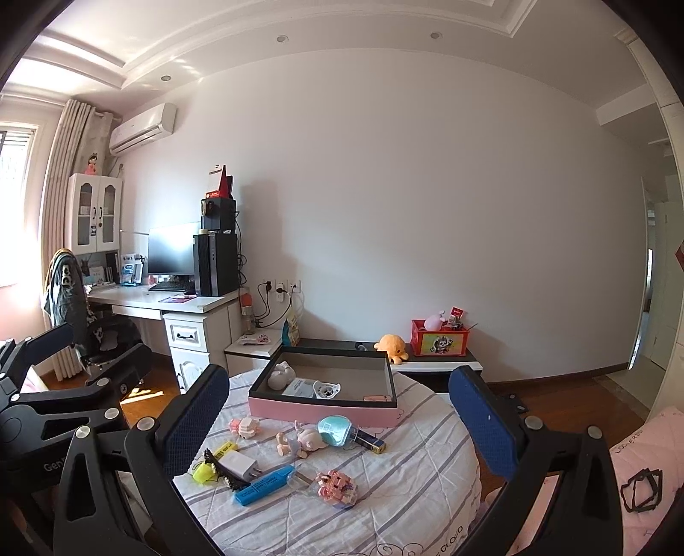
Relative to the camera, the point at (448, 424) sits at a depth of 0.43 m.
Relative to the camera, the point at (137, 329) sits at a depth of 1.62 m.
Relative to the camera, the point at (432, 303) sits at a depth of 1.63 m.
Relative to the camera, the point at (545, 162) sits at a depth of 1.34 m.
Relative to the camera, the point at (517, 211) sits at a depth of 1.45 m.
Relative to the camera, the point at (293, 230) sits at a depth of 1.65 m.
In this image, the depth of the point at (459, 117) is roughly 1.39 m.
From the point at (432, 303) to the point at (137, 329) it is 2.21 m.
